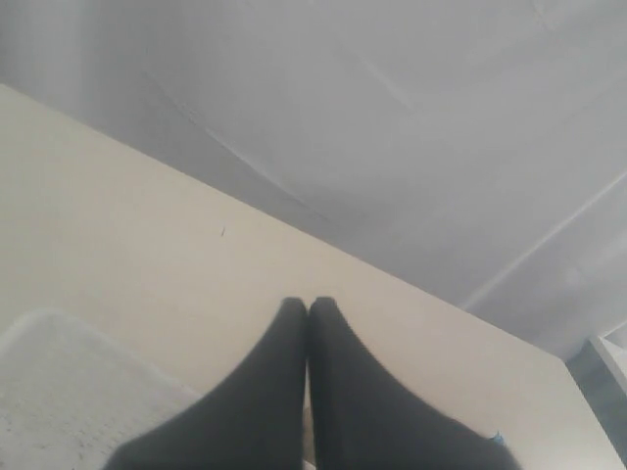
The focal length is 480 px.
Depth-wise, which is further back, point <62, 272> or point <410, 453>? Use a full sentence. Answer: Checking point <62, 272> against point <410, 453>, the farther from the camera turns out to be point <62, 272>.
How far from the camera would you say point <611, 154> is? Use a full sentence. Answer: Looking through the camera, point <611, 154> is about 38.9 inches away.
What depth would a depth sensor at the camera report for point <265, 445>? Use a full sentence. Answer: In camera coordinates, point <265, 445> has a depth of 2.2 inches.
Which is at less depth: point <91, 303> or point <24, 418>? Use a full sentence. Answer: Comparing point <91, 303> and point <24, 418>, the smaller distance from the camera belongs to point <24, 418>.
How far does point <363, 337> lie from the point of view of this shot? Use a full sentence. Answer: The picture puts point <363, 337> at a depth of 24.6 inches.
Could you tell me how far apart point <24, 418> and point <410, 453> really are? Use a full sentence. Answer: The estimated distance from point <410, 453> to point <24, 418> is 12.9 inches.
